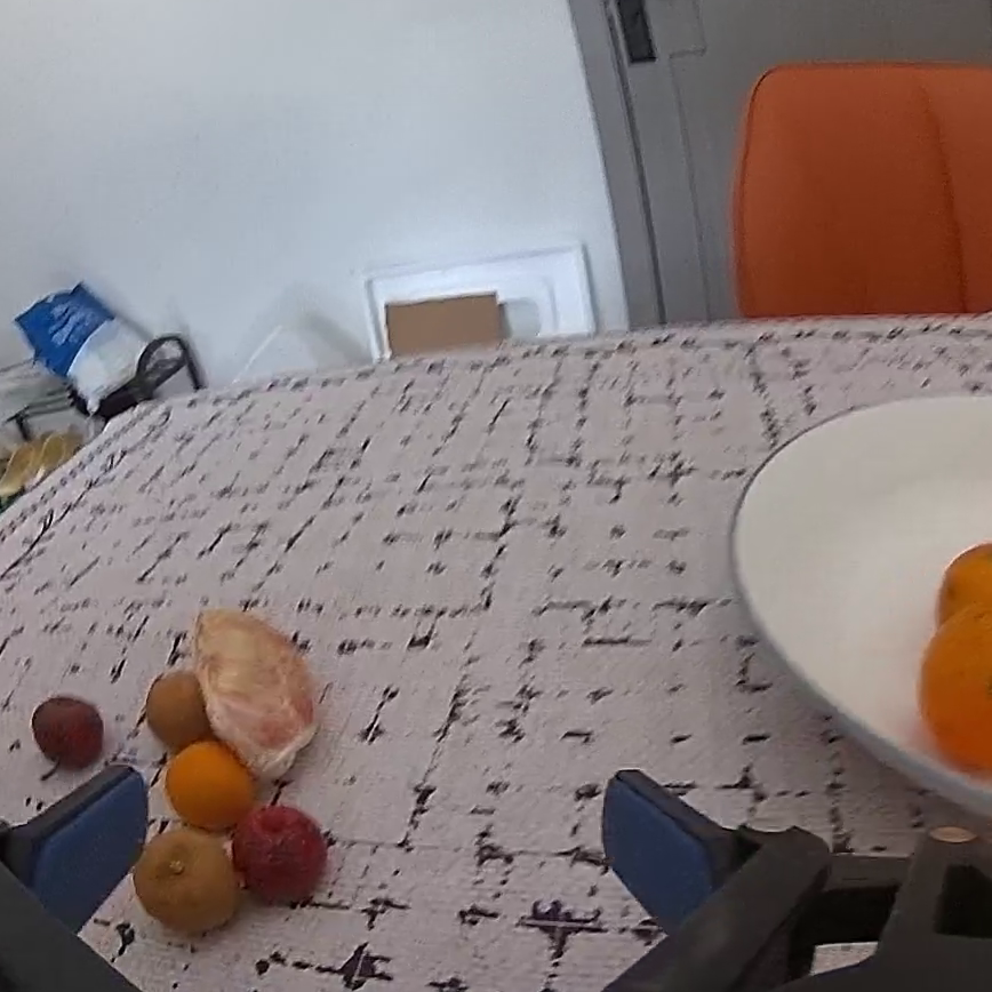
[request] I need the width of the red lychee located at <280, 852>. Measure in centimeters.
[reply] Around 2.4 centimeters, I'd say.
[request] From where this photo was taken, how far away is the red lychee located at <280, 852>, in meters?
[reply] Somewhere near 0.199 meters.
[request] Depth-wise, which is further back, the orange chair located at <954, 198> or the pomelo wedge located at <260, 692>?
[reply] The orange chair is farther.
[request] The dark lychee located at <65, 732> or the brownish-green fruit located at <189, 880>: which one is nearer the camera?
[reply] It's the brownish-green fruit.
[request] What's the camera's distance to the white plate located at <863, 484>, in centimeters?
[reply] Roughly 25.0 centimeters.
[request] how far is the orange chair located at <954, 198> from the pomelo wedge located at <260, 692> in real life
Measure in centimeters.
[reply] roughly 75.4 centimeters
